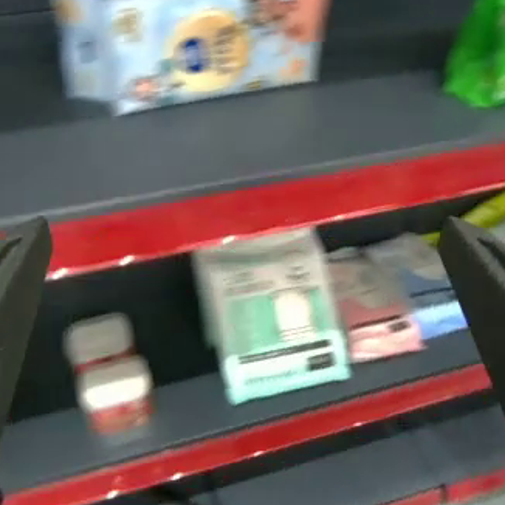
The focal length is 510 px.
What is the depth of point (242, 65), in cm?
49.5
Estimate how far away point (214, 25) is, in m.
0.462
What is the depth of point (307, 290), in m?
0.750
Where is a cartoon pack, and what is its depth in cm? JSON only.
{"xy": [177, 37], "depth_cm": 46.1}
